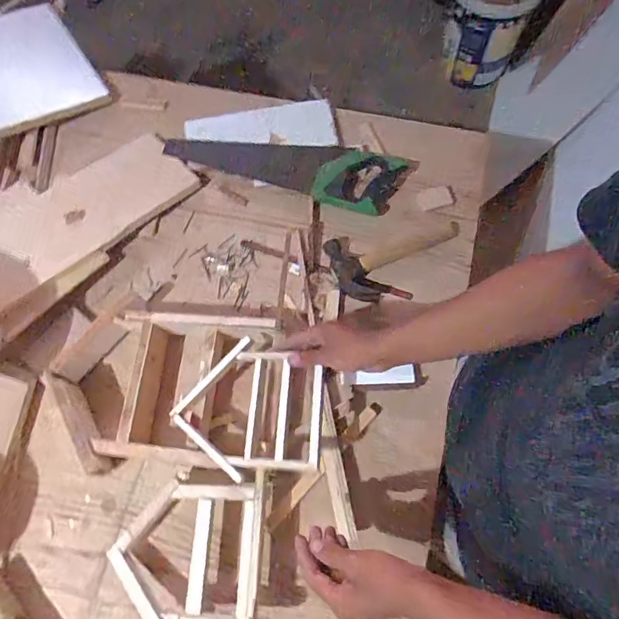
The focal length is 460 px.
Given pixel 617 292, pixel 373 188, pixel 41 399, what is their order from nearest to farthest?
pixel 617 292 → pixel 41 399 → pixel 373 188

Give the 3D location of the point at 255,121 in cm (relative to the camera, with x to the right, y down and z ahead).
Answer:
(-10.7, -37.5, 91.4)

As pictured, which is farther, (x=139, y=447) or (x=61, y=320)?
(x=61, y=320)

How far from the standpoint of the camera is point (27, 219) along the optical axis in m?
0.836

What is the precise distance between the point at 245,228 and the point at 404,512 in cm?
53.3

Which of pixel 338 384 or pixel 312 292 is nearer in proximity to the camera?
pixel 338 384

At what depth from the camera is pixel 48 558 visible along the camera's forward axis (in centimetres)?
64.7

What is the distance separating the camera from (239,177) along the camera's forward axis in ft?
2.810

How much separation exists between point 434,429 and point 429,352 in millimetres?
178

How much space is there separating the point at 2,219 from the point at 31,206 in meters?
0.054

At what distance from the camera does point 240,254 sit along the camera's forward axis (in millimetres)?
813

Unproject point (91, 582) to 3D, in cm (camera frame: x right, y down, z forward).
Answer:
(-30.3, 38.1, 64.0)

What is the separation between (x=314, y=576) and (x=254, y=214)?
0.584m

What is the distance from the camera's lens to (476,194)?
2.692 feet

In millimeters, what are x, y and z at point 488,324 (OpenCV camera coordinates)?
(210, 18, 540)

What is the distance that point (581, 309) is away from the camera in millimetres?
480

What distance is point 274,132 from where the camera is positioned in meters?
0.887

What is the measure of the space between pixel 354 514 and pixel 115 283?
540 mm

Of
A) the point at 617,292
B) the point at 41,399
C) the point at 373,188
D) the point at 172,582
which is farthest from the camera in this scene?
the point at 373,188

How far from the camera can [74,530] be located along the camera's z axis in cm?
66.4

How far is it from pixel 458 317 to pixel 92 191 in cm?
68.1

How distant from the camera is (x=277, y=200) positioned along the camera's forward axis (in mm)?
843
